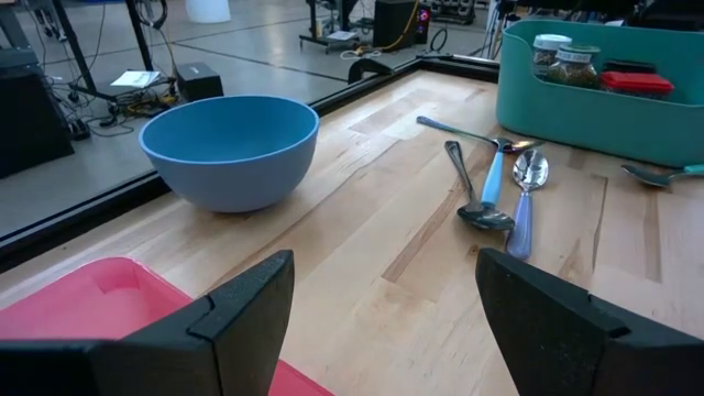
Query: Please report the distance between the lens and the small jar @ (573, 72).
A. 28 in
B. 47 in
C. 10 in
D. 17 in
Result: D. 17 in
Query: The small jar @ (573, 72) - right of the hand or not?
A. No
B. Yes
Result: B. Yes
Query: What's the left-right separation from the fingertips to the blue bowl @ (228, 146)?
A. right: 6 in
B. left: 6 in
Result: B. left: 6 in
Query: On the wrist camera, does the arm need to shift up or down to be pointed dead at the small jar @ (573, 72)?
A. up
B. down
Result: A. up
Query: What distance along the pointing axis separates the jaws from the blue bowl @ (228, 146)?
A. 22 in
B. 8 in
C. 15 in
D. 11 in
Result: D. 11 in
